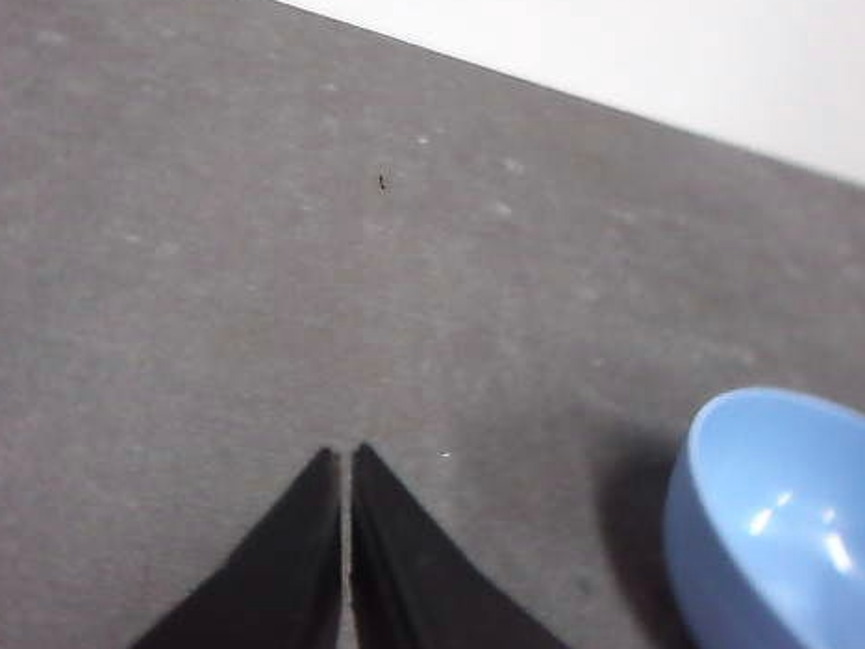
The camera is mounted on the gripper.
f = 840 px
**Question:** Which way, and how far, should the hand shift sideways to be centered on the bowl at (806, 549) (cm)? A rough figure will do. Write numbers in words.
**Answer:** seventeen centimetres right

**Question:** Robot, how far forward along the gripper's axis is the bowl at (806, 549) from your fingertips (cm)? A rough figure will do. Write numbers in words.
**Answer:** fifteen centimetres

